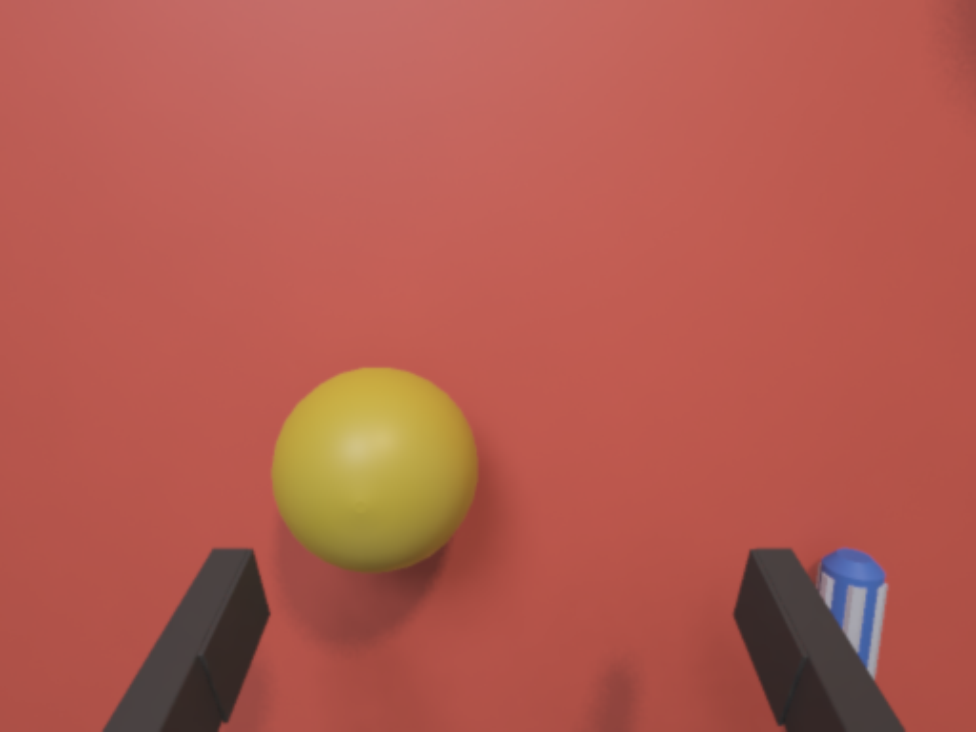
The ball at 374,469 lies roughly 0.031 m from the fingertips.
From the fingertips, the distance to the surface at 119,323 comes to 0.108 m.
Relative to my fingers, the surface at 887,422 is on my right.
Aiming the end effector at the surface at 574,229 requires, in the camera image, a move up.
To center on the surface at 574,229, the arm must translate right.
